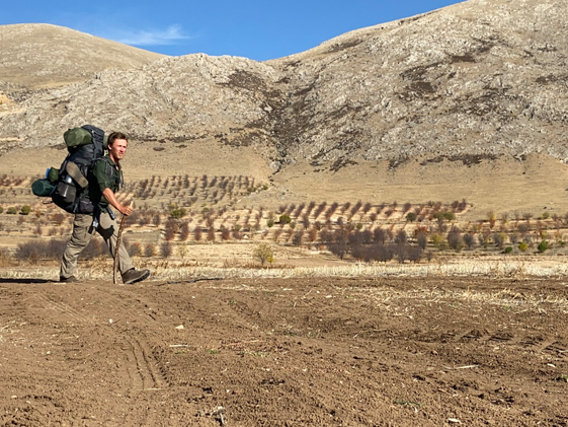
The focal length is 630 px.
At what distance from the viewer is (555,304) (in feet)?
29.9

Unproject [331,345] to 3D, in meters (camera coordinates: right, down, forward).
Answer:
(0.50, 1.38, 6.65)

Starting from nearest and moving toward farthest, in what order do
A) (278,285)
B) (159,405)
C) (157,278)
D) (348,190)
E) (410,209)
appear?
(159,405), (278,285), (157,278), (410,209), (348,190)

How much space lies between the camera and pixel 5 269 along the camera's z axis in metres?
16.8

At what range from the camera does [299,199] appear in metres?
48.2

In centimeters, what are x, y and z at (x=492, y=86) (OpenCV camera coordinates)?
(2048, -1243, 6261)

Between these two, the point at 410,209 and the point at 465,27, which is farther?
the point at 465,27

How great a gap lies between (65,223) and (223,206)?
12348 mm

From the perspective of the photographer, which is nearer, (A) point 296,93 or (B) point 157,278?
(B) point 157,278

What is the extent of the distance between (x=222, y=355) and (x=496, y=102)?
5921cm

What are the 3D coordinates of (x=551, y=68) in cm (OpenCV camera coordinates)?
(2685, -1455, 6416)

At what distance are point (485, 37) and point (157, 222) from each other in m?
51.3

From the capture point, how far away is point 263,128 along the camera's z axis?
6734cm

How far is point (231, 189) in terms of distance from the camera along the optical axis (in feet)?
169

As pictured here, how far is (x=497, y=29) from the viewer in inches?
2903

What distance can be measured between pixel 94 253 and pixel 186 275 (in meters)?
8.29

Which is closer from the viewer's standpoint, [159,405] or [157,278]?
[159,405]

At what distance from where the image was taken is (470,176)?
50.4 meters

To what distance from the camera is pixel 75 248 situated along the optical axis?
10177 millimetres

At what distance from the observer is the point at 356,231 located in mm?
31037

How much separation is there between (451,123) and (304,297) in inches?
2067

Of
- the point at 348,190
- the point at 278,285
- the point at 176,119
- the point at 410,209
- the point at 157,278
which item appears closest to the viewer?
the point at 278,285

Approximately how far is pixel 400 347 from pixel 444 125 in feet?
180
